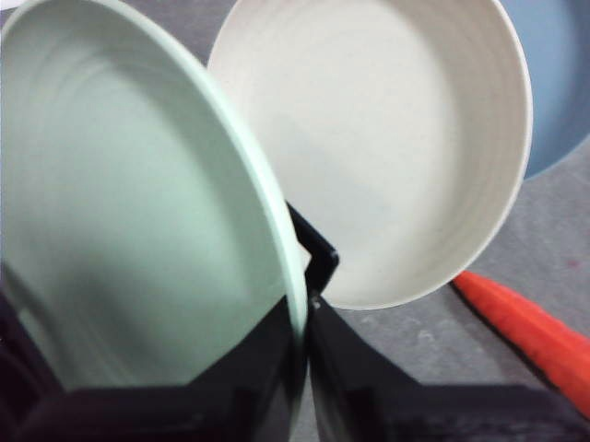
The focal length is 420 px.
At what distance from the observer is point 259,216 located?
133 mm

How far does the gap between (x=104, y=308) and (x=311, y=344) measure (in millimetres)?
123

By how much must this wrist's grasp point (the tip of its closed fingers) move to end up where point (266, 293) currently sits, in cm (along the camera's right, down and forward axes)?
(-1.2, -0.3, 0.9)

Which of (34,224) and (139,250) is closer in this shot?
(139,250)

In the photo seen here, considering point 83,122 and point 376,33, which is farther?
point 376,33

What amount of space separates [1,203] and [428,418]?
0.214 m

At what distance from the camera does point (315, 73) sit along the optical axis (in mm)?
247

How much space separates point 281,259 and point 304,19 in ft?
0.598

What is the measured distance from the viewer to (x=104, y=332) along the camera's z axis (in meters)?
0.195

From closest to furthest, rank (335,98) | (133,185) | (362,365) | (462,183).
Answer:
1. (362,365)
2. (133,185)
3. (462,183)
4. (335,98)

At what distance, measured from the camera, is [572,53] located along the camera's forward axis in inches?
11.24

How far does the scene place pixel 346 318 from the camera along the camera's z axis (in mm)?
285

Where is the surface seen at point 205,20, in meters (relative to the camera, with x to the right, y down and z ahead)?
(-0.109, -0.227, 0.474)

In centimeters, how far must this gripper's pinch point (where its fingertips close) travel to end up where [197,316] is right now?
5.1

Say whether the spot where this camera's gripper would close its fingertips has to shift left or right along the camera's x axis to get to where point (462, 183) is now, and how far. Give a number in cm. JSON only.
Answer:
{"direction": "right", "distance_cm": 7.9}

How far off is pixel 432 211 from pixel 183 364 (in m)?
0.142

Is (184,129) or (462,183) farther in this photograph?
(462,183)

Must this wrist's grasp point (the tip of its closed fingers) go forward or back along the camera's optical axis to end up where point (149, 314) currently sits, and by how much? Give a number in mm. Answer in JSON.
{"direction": "forward", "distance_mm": 44}

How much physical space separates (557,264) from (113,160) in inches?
13.16

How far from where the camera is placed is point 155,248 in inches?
6.50

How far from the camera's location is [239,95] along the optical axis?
0.267 meters

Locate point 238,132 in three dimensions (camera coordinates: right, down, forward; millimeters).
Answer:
(-16, -23, 108)

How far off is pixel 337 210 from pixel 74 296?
148 millimetres

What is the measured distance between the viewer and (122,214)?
169 millimetres

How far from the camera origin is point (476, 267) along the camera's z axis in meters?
0.324

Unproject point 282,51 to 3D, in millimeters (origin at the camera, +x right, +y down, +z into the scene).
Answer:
(-12, -102, 251)

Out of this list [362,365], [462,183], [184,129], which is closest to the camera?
[362,365]
